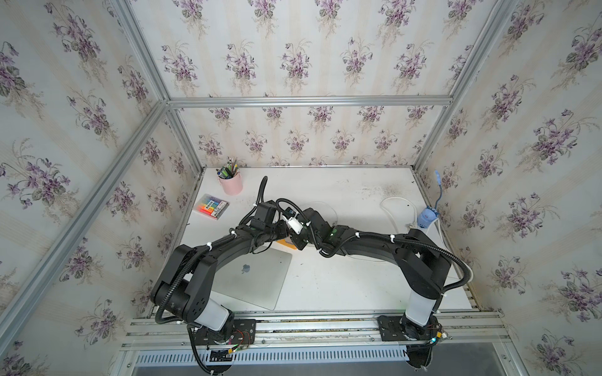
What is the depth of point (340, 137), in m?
1.141
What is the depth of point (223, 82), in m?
0.919
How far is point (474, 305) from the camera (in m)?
0.816
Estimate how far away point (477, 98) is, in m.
0.870
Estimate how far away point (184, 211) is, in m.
1.092
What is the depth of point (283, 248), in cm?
93.5
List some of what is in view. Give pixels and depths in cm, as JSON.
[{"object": "aluminium mounting rail", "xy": [473, 325], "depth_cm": 76.7}, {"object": "pink pen cup", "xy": [234, 186], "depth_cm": 106.2}, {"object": "pens in cup", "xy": [227, 172], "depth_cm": 102.5}]
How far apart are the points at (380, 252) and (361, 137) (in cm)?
73.3
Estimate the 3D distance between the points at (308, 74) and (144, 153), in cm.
69.2
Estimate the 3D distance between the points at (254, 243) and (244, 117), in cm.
63.0
